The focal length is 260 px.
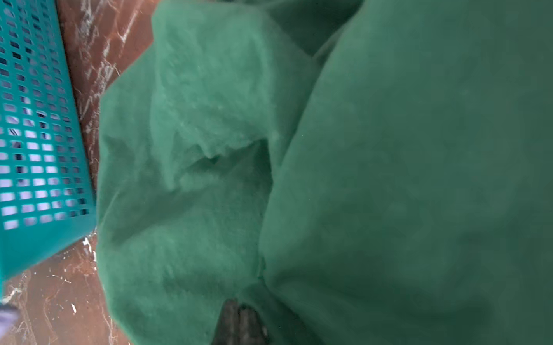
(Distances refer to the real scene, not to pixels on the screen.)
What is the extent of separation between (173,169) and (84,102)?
0.680 ft

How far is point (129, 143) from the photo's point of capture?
18.2cm

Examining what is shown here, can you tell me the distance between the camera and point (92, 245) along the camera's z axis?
0.903 feet

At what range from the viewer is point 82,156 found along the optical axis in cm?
26.2

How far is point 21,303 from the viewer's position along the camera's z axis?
0.35 metres

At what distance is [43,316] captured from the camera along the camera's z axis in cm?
32.6

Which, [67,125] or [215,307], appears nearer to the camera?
[215,307]

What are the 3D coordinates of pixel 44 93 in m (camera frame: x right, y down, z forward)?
(-0.237, -0.076, 0.233)

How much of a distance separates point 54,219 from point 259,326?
0.24 metres

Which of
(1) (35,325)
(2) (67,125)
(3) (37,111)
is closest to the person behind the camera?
(3) (37,111)

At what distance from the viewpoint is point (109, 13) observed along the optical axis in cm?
24.3

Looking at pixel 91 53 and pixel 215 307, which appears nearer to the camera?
pixel 215 307

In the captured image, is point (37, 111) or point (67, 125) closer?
point (37, 111)

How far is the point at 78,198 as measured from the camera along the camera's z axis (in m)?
0.25

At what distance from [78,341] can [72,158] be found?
216 millimetres

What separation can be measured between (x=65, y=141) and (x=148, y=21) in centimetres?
14.6

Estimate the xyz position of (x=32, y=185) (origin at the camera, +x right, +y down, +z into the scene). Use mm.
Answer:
(-216, 11, 202)

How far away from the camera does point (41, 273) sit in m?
0.32

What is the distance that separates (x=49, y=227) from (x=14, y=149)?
0.07 m

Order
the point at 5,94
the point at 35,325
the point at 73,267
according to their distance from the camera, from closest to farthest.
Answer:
the point at 5,94 → the point at 73,267 → the point at 35,325

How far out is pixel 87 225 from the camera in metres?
0.25

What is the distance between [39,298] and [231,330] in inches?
16.77

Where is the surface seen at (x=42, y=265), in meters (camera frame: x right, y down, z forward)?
(-0.322, 0.121, 0.319)
